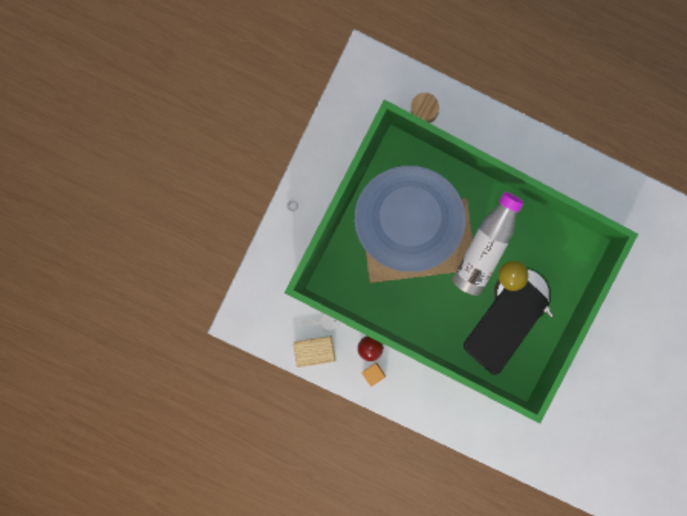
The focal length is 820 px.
Under 1.7 feet from the camera, the spot at pixel (x=562, y=270)? -> Nope.
Depth order question: does the bottle at (x=488, y=245) come after the spot at pixel (x=265, y=152) going away from the camera? -> Nope.
Determine whether the cylinder at (x=426, y=106) or the spot at pixel (x=95, y=285) is closer to the camera. Reply in plain English. -> Out of the cylinder at (x=426, y=106) and the spot at pixel (x=95, y=285), closest to the camera is the cylinder at (x=426, y=106).
